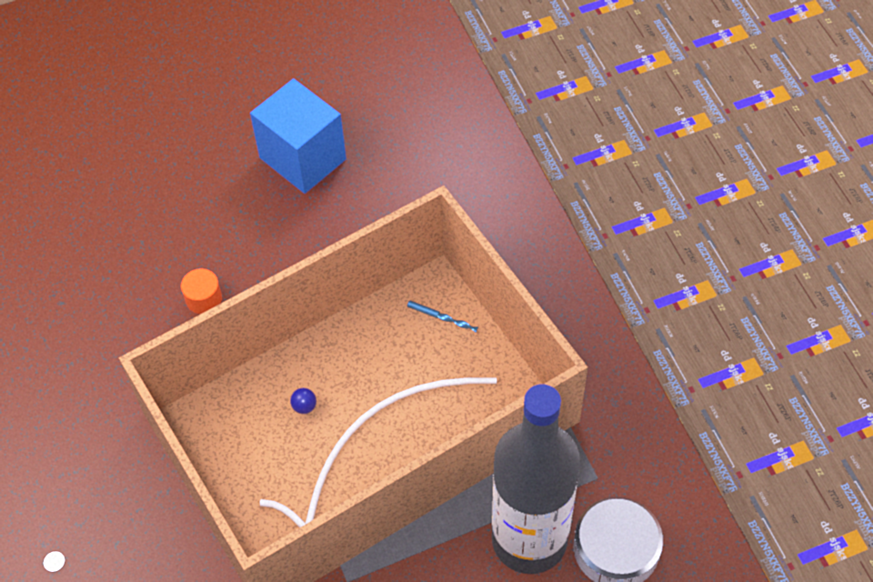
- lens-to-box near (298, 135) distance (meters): 1.57
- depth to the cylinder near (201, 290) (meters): 1.53
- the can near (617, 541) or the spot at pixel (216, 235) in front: can near (617, 541)
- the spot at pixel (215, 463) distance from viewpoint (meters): 1.46
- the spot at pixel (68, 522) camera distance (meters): 1.43
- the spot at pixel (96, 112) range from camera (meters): 1.70
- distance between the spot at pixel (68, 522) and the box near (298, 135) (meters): 0.48
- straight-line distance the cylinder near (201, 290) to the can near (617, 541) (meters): 0.52
